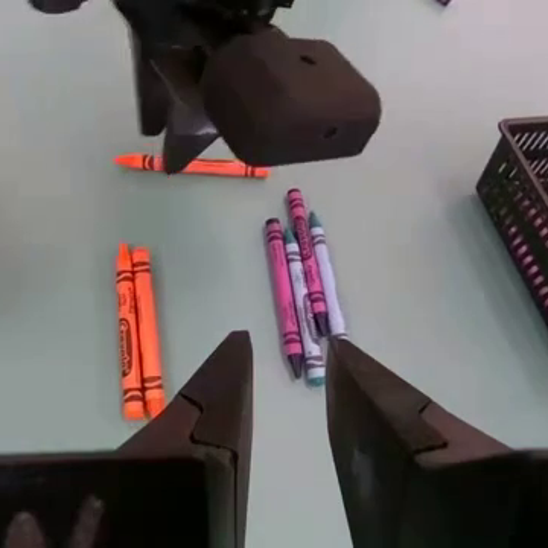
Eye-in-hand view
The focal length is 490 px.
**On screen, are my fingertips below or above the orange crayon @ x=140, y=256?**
below

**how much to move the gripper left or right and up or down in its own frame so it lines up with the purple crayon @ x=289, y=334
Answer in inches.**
0.4 in right; 2.4 in down

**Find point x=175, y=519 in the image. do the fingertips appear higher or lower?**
higher

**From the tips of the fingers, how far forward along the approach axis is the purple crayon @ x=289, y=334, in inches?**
4.9 in

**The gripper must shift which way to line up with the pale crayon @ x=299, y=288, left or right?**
right

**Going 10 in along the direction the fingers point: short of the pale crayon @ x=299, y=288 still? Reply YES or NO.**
NO

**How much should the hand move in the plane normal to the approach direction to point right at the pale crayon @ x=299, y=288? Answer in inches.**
0.7 in right; 1.7 in down

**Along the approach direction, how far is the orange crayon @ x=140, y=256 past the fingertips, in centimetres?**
14.3 cm

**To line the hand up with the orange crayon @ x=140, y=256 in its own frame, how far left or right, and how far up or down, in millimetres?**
65 mm left; 25 mm down

